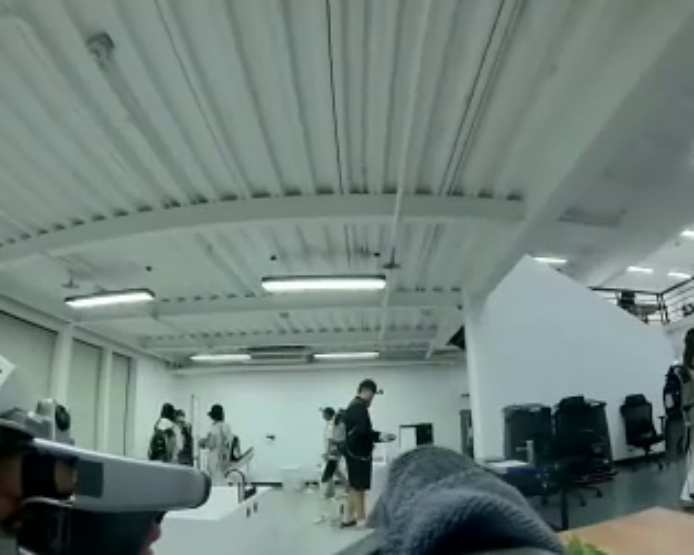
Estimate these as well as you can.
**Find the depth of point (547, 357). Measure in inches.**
153.3 in.

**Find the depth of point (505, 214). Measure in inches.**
97.9 in.

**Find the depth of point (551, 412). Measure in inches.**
128.2 in.

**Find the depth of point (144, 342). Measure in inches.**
210.1 in.

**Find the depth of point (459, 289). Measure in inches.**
166.7 in.

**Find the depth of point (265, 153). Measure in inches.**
88.8 in.

